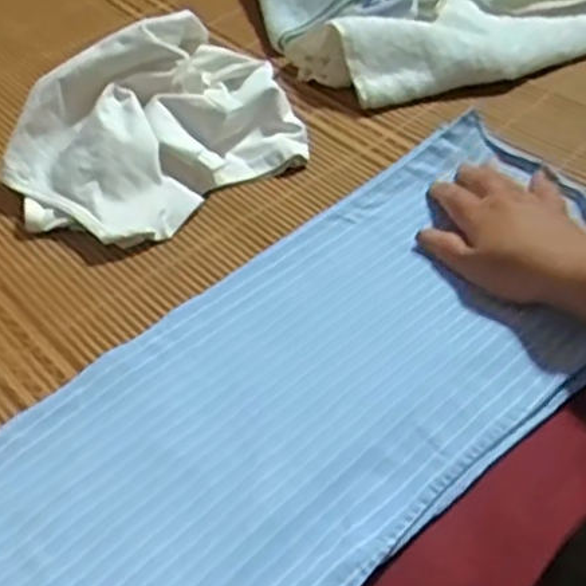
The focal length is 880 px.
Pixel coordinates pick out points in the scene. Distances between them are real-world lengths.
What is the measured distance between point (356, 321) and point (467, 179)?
0.167 m

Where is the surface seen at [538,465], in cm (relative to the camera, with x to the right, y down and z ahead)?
(14.8, 10.4, 54.2)

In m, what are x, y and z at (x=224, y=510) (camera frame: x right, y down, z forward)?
(-0.039, 0.124, 0.510)

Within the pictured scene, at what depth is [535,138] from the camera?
2.462 feet

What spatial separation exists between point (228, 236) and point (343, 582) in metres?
0.316

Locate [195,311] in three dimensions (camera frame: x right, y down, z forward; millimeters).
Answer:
(-69, 13, 625)

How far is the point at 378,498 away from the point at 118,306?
0.246 m

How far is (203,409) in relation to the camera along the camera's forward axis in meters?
0.564

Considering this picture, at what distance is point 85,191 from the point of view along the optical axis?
69.6 centimetres

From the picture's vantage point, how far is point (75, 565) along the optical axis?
49.4cm

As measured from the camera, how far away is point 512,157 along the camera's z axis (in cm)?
72.7

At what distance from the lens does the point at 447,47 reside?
808 millimetres

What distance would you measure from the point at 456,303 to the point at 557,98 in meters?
0.279

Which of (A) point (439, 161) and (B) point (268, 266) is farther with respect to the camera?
(A) point (439, 161)

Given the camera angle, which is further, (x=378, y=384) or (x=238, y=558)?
(x=378, y=384)

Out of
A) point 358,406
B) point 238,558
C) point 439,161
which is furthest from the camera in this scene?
point 439,161

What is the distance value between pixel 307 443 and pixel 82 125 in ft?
1.104

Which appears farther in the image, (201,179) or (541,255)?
(201,179)

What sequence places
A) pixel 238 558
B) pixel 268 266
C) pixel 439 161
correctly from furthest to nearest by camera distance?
pixel 439 161, pixel 268 266, pixel 238 558

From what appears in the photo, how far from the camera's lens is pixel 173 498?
0.517 m

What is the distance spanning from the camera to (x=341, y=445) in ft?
1.777

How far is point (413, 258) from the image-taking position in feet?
2.193

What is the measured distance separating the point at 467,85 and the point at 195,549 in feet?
1.667
